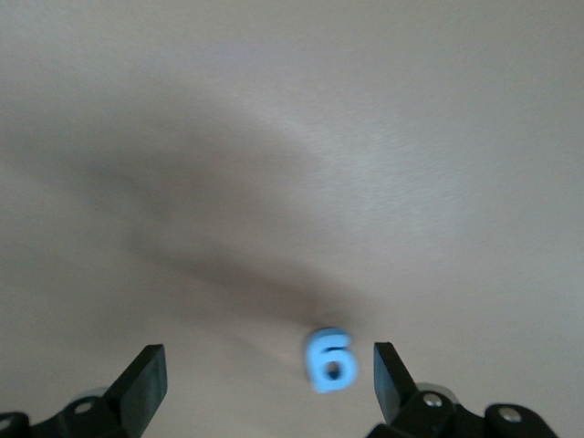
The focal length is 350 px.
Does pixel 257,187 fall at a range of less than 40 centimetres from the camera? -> yes
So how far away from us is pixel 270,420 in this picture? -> ~19.7 centimetres
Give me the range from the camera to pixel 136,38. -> ~15.9 centimetres
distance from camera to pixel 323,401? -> ~19.6 centimetres
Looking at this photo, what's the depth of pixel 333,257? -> ~18.2 centimetres
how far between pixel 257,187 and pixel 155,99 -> ~6.3 centimetres
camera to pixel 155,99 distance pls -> ~16.4 centimetres
